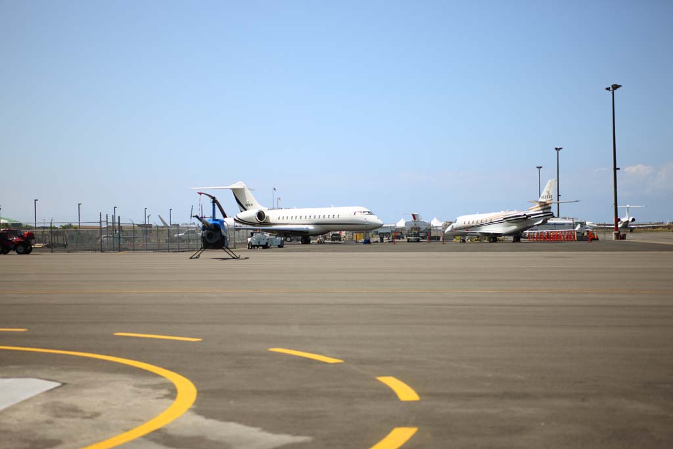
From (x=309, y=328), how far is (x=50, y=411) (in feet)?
15.2

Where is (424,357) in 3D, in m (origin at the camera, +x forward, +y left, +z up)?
(6.90, -0.99, -1.49)

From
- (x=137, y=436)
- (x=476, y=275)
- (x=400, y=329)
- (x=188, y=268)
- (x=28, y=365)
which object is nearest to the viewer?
(x=137, y=436)

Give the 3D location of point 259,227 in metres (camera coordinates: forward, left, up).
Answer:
(68.56, 8.53, -0.29)

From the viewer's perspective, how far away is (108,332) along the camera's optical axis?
29.0ft

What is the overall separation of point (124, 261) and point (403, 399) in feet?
90.6

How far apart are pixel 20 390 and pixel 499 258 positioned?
86.9 ft

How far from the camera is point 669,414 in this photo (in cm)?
469

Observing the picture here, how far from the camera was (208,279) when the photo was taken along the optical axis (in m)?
18.9

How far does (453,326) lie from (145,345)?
4.37 meters

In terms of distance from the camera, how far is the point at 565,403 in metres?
5.00

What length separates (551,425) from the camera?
446 cm

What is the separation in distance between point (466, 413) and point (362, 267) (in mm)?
19044

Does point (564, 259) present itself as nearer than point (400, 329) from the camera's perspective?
No

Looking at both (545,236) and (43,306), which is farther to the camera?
(545,236)

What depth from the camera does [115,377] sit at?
6.09m

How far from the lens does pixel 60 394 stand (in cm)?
546

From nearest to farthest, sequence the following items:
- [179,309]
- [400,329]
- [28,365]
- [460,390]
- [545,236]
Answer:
[460,390]
[28,365]
[400,329]
[179,309]
[545,236]

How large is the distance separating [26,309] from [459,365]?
28.8 ft

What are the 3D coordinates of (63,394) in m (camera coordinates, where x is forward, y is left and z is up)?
(5.46, 2.42, -1.50)

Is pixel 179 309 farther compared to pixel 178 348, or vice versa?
pixel 179 309

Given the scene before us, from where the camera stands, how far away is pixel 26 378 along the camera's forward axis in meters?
6.07

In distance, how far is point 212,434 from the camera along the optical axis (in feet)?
14.1
